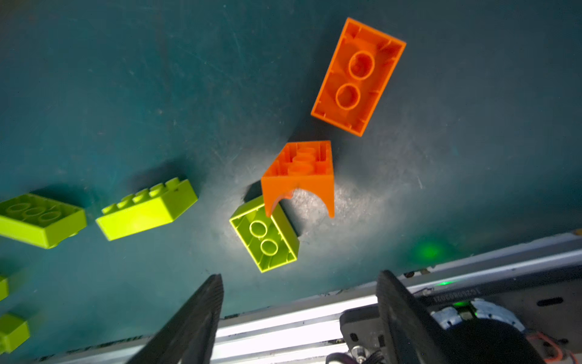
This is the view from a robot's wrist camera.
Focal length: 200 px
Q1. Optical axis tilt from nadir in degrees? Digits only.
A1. 24

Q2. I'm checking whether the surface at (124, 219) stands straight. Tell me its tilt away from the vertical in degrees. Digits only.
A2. 90

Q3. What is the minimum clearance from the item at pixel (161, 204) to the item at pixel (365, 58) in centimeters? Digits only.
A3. 11.2

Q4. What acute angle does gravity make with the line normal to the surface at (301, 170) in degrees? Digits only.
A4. 85

